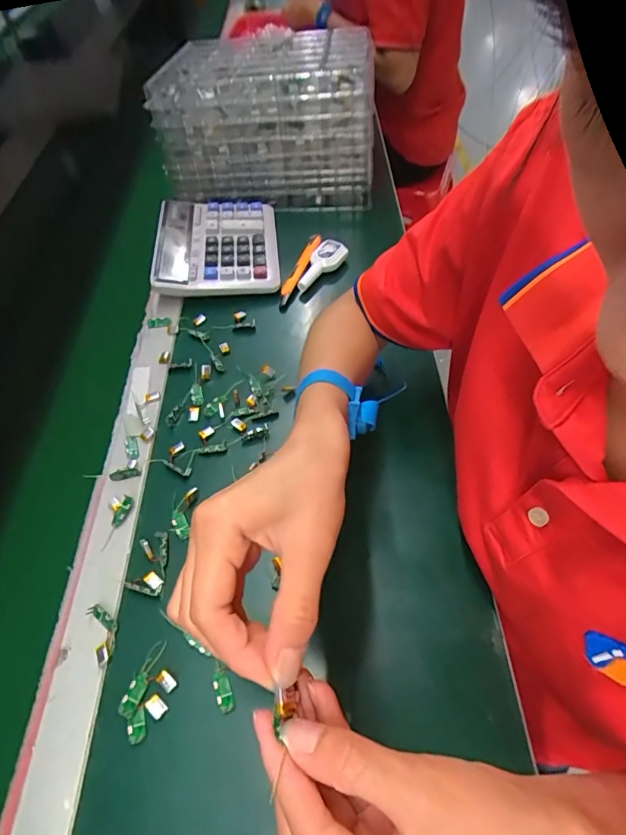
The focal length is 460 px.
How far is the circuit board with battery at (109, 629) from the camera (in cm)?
36.8
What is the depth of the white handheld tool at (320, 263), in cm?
60.7
